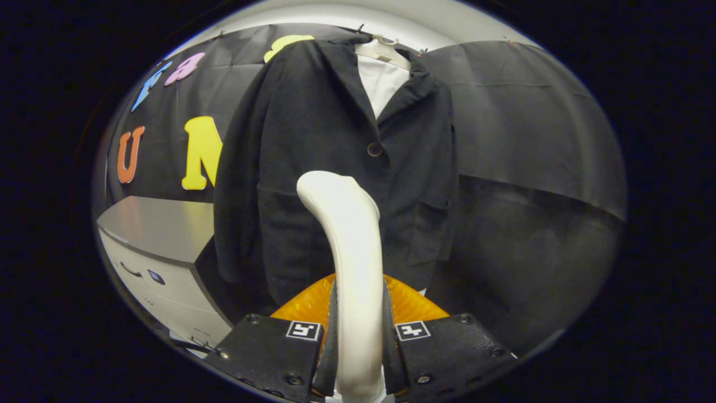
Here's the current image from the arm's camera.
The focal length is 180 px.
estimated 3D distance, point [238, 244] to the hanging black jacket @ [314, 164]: 203 millimeters
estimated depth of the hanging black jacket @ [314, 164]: 230 millimeters
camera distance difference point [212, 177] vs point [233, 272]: 230 millimeters
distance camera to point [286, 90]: 191 millimeters
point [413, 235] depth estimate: 310 millimeters
